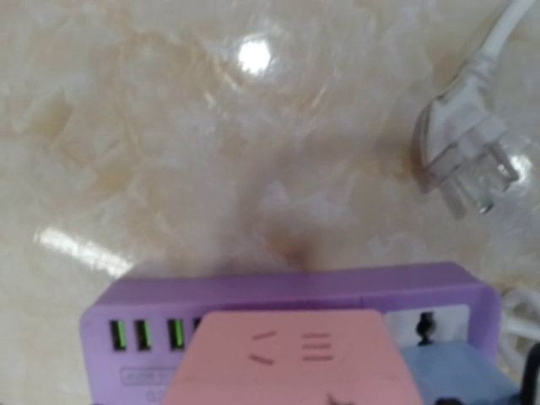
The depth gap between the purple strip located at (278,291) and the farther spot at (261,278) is 23 mm.
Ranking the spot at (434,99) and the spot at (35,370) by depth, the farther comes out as the spot at (35,370).
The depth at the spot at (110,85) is 166 mm.
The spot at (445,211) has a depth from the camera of 174 mm.
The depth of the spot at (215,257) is 175 mm.
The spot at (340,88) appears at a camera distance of 167 mm.
